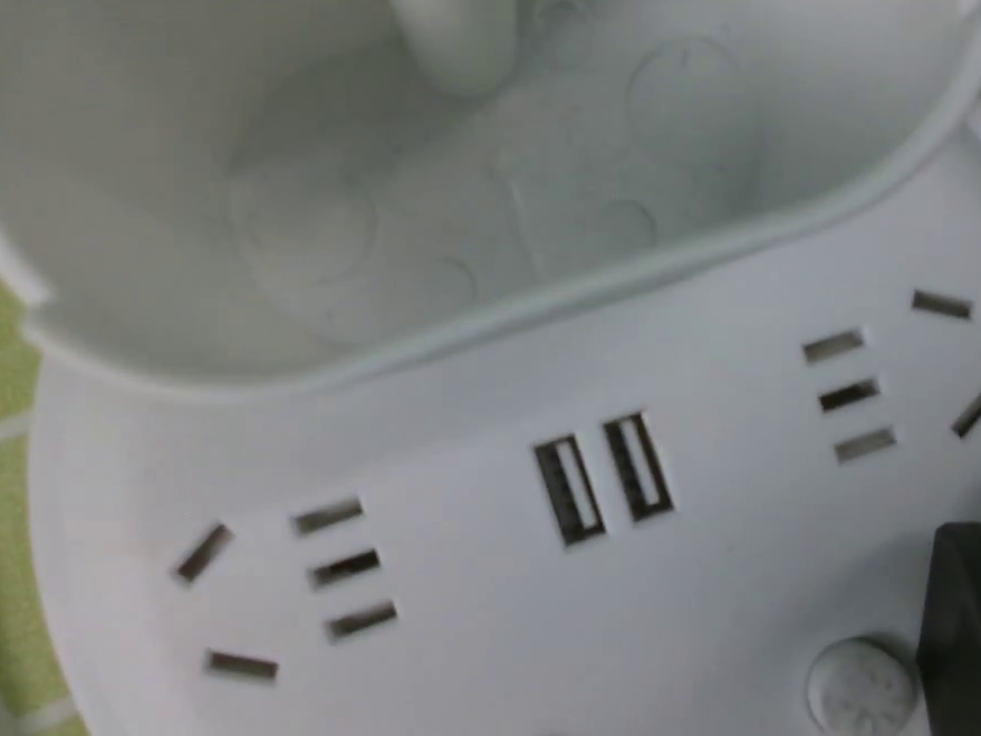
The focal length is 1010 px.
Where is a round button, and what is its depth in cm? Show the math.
Location: (861, 694)
Edges: (807, 686), (916, 686)
Apparent size = 916 - 807 = 109 px
Physical size ≈ 1.3 cm
Distance from the camera = focal length × physical size / apparent size = 1010 × 1.3 / 109 = 12.0 cm
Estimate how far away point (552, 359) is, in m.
0.12
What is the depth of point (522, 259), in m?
0.12
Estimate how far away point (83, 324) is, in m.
0.06
